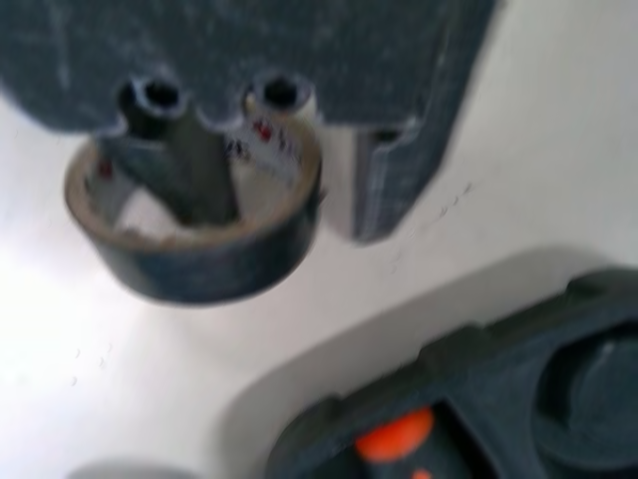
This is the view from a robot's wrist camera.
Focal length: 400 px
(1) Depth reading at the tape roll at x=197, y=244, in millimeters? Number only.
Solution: 79
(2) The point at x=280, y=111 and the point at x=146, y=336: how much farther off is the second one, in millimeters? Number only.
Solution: 65
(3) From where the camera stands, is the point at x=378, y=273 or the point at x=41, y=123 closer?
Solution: point at x=41, y=123
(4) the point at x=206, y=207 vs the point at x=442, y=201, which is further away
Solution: point at x=442, y=201
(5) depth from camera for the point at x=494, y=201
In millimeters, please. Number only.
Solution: 123
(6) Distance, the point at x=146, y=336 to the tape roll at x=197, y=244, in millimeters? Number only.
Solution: 63
